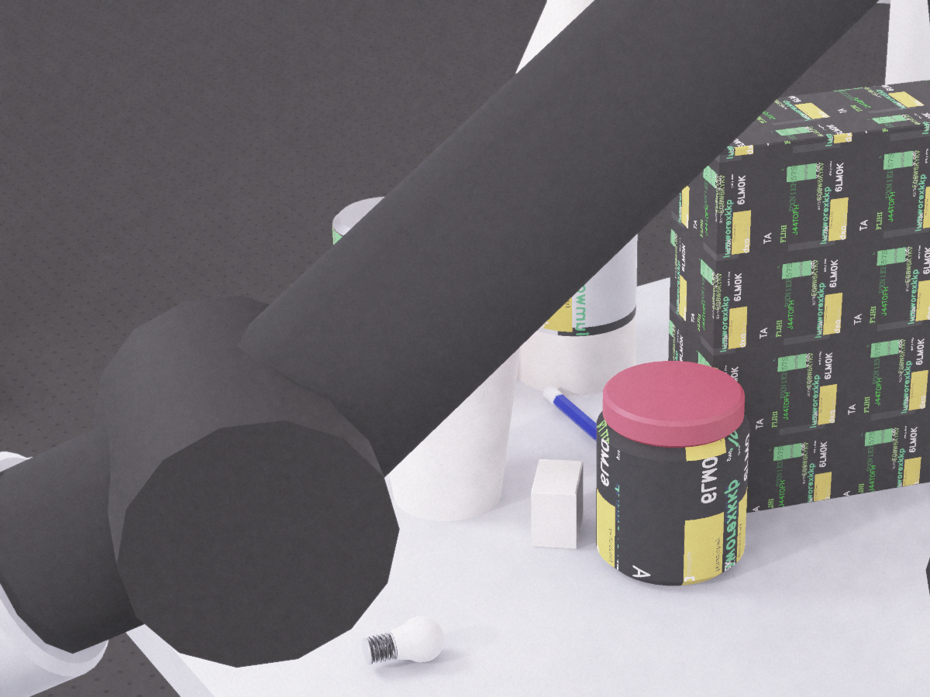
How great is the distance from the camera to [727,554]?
110.0 cm

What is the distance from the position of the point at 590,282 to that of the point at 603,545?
211mm

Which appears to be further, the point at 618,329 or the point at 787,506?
the point at 618,329

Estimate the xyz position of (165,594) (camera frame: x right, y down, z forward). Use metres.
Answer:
(-0.083, 0.068, 0.588)

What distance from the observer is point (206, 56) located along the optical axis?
4.262 metres

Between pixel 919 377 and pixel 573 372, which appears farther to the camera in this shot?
pixel 573 372

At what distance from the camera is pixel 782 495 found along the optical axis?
1169 millimetres

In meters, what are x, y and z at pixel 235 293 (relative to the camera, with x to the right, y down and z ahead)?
(-0.347, -0.083, 3.211)

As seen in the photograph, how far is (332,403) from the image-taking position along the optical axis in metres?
0.602

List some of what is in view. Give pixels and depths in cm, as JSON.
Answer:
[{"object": "block", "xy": [557, 503], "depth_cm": 112.6}, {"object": "bulb", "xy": [406, 642], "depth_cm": 103.2}]

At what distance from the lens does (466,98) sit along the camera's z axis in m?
3.997

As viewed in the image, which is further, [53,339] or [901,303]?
[53,339]

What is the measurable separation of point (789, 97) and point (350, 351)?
58.7 centimetres

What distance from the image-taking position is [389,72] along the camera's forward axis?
4148mm

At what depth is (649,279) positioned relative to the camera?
322.6 centimetres

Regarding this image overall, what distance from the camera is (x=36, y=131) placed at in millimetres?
3886

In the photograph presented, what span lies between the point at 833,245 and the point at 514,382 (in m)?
0.186

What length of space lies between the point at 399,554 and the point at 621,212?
0.539m
